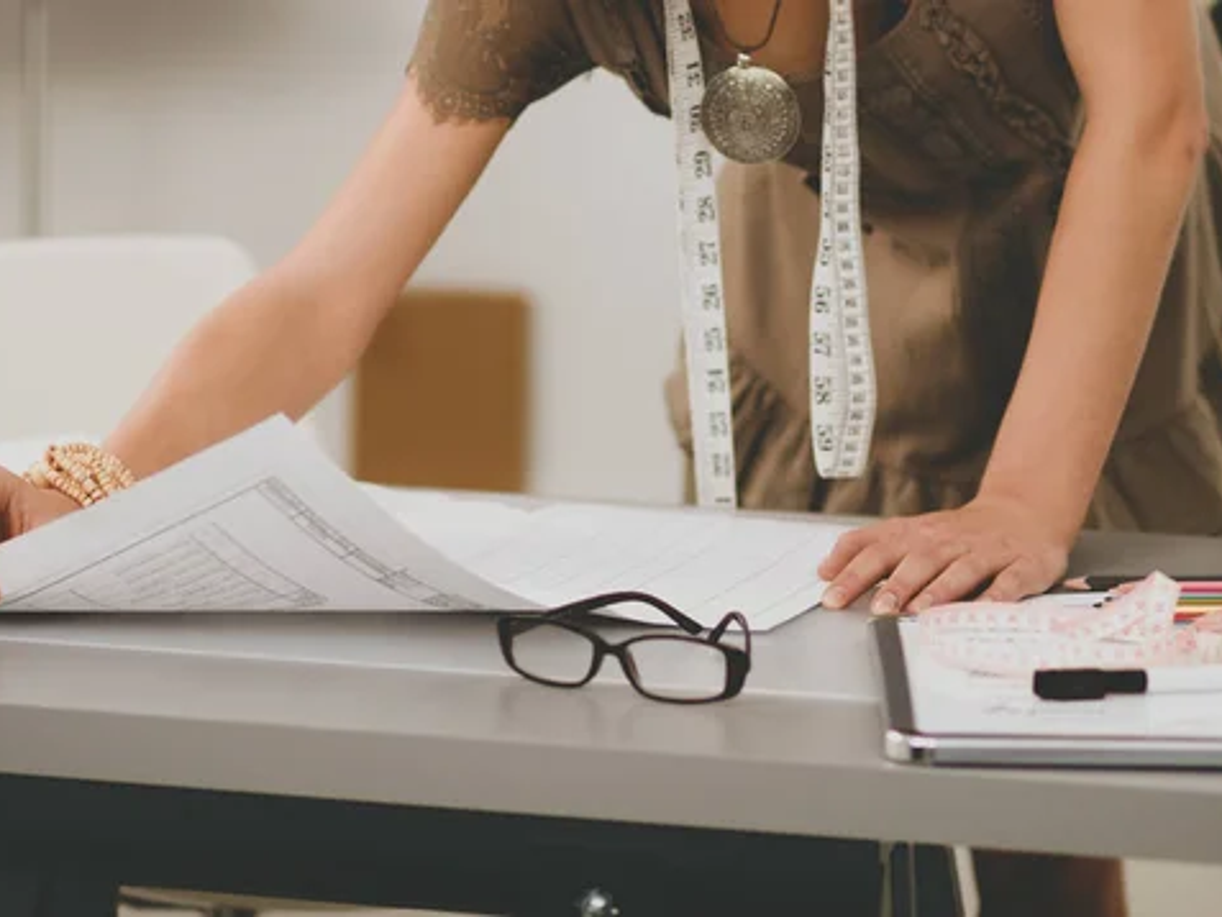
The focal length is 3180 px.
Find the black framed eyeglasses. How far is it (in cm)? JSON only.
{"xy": [639, 657], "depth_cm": 182.8}
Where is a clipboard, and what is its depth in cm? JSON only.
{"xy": [1115, 721], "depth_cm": 162.9}
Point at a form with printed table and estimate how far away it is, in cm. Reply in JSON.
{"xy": [385, 549], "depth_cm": 182.3}
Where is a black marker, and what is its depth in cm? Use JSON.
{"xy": [1169, 680], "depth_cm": 167.3}
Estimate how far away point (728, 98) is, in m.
2.455
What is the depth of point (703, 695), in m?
1.738
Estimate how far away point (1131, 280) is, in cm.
219.0
